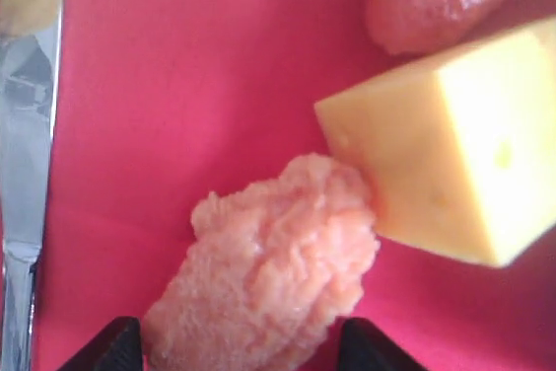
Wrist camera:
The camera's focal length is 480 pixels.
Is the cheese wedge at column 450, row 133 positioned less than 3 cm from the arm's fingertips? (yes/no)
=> no
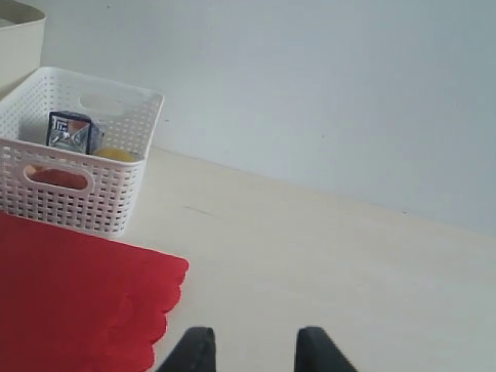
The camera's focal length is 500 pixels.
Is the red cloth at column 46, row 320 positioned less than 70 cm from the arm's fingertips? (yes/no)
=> yes
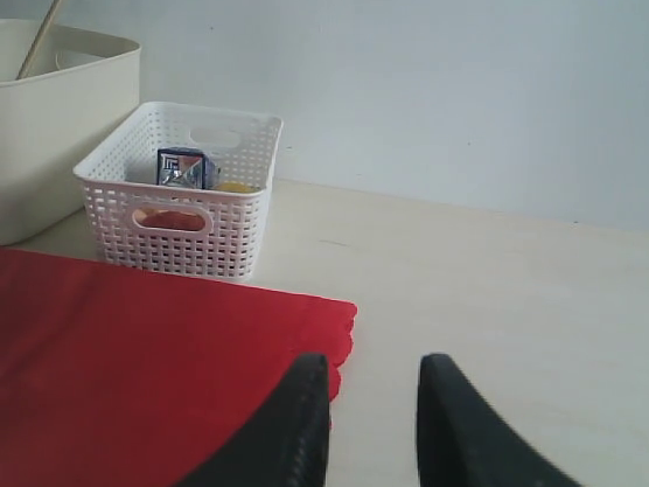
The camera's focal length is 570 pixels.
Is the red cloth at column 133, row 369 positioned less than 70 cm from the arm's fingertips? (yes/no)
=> yes
